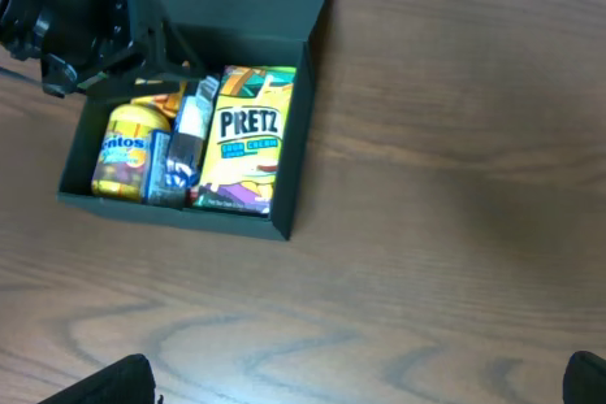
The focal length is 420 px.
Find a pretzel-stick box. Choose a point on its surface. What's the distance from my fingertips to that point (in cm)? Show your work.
Where the fingertips would meet: pixel (351, 386), depth ≈ 9.5 cm
Pretzel-stick box: pixel (236, 187), depth ≈ 38.5 cm
Ahead = object depth - fingertip depth = 38.5 - 9.5 = 29.0 cm
Right of the fingertips ≈ -10.6 cm
Down from the fingertips ≈ -7.5 cm
Total distance = √(ahead² + right² + down²) = √(29.0² + (-10.6)² + (-7.5)²) = 31.8 cm
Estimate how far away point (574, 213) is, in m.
0.435
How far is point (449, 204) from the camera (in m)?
0.440
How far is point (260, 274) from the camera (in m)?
0.427
